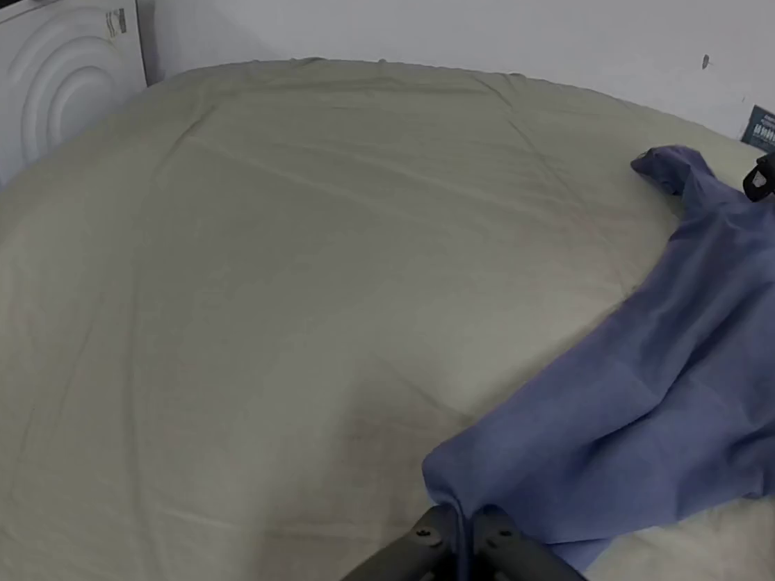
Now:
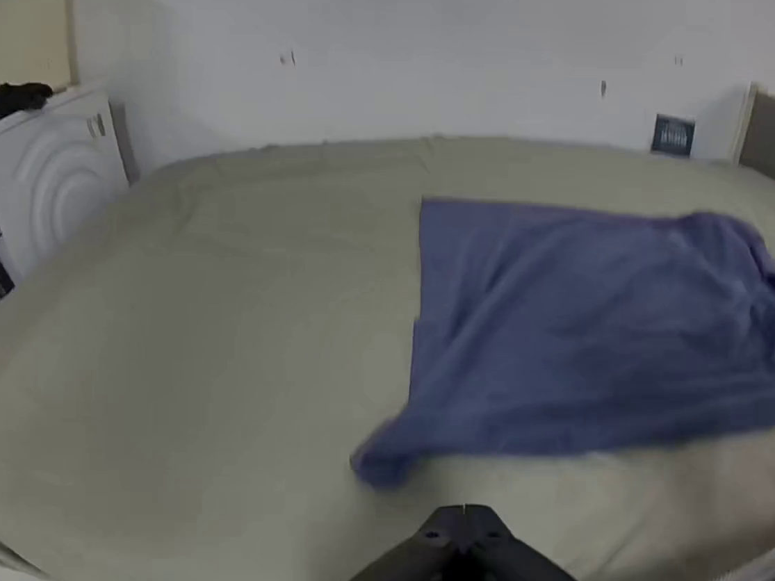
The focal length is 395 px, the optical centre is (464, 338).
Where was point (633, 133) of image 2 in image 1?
[727, 118]
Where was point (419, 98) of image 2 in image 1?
[498, 30]
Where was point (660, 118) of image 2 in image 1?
[757, 110]
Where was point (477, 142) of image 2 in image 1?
[563, 90]
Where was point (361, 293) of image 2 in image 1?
[432, 270]
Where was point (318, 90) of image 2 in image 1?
[382, 4]
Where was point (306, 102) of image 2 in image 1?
[366, 15]
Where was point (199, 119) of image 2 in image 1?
[238, 22]
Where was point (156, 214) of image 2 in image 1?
[164, 121]
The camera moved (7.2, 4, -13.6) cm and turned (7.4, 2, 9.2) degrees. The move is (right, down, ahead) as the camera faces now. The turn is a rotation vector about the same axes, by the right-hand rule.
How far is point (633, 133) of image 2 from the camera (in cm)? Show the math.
Same point in image 1: (727, 118)
Lens distortion: too large to triangulate
Estimated depth ≈ 115.6 cm
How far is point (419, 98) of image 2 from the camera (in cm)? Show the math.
Same point in image 1: (498, 30)
Lens distortion: too large to triangulate
Estimated depth ≈ 102.9 cm
